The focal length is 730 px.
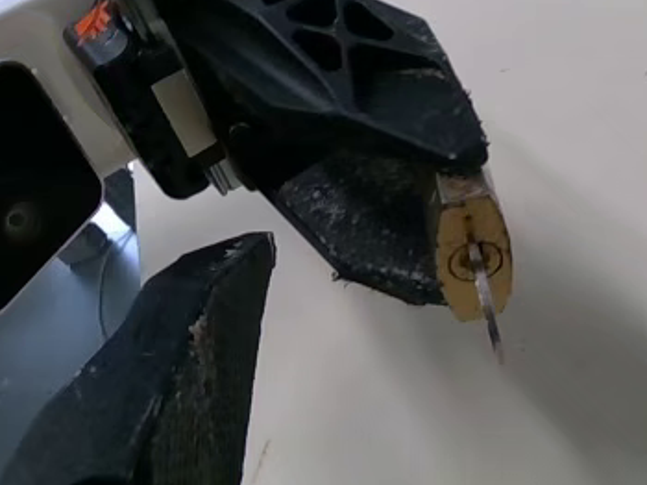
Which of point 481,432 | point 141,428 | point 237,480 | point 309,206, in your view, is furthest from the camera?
point 481,432

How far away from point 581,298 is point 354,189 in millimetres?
118

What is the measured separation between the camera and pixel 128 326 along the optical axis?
0.07 metres

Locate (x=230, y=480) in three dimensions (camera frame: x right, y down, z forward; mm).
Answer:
(-10, 26, 84)

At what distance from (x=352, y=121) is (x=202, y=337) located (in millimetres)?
40

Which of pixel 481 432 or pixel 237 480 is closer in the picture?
pixel 237 480

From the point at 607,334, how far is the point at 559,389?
22 millimetres

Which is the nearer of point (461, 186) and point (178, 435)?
point (178, 435)

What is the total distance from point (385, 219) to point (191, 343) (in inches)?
2.44

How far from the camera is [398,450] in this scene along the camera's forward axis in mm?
226

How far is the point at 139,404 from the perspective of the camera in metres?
0.06

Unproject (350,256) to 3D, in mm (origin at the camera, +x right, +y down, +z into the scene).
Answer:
(5, 2, 128)

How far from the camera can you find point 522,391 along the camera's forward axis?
21.5 centimetres

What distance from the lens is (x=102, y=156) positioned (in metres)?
0.17

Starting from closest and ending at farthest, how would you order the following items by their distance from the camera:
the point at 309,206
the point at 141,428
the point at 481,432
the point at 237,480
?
the point at 141,428 < the point at 237,480 < the point at 309,206 < the point at 481,432

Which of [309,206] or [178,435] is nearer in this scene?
[178,435]

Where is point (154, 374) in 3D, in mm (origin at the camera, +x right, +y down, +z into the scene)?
(-15, 11, 67)

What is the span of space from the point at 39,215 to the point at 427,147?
94 mm

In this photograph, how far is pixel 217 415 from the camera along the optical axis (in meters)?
0.08

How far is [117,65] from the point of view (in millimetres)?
137

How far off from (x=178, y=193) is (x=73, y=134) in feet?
0.09

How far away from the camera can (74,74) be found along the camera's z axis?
15.8 centimetres

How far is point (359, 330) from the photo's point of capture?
26.7 centimetres
